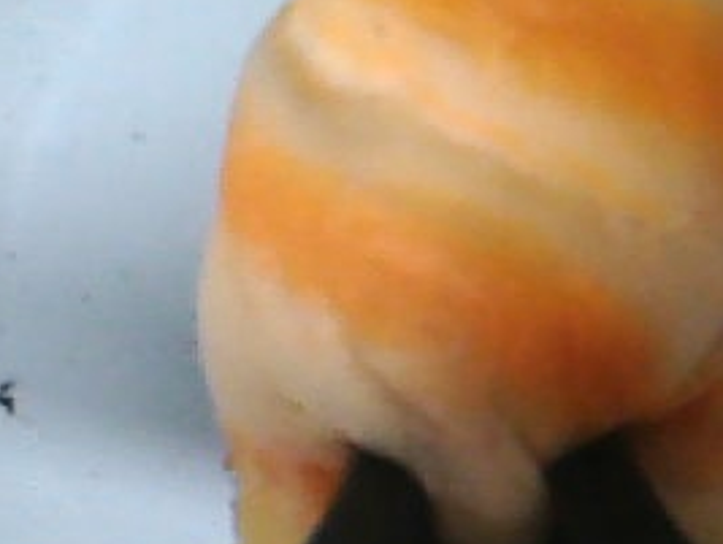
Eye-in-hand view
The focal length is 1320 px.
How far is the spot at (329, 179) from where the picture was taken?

0.106 m

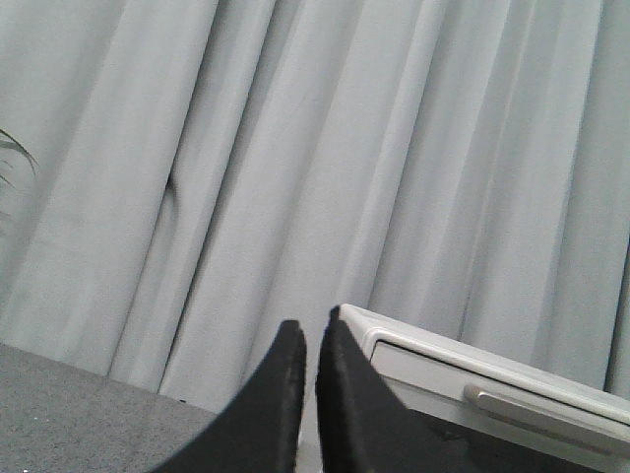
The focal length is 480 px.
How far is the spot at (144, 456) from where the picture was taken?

0.482 m

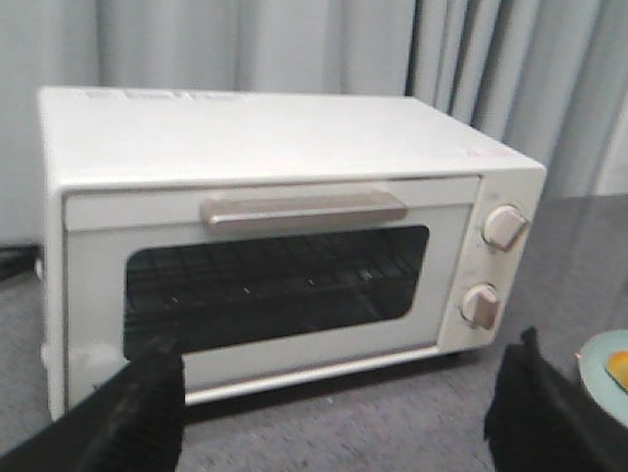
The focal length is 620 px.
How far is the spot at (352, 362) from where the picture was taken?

0.490 m

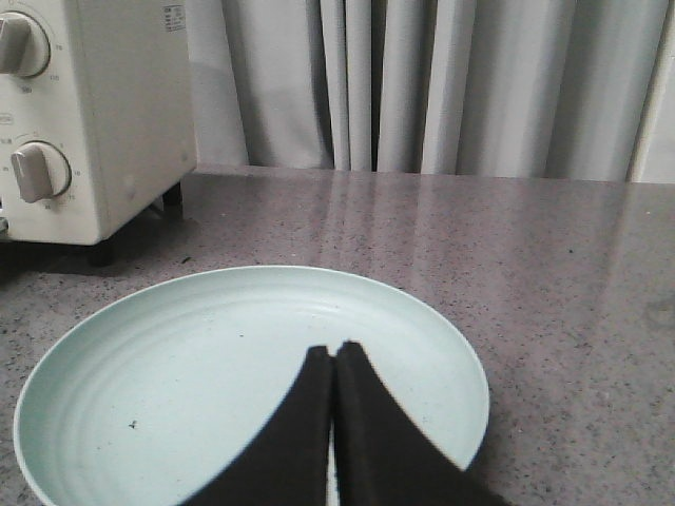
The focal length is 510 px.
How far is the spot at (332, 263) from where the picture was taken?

0.400 m

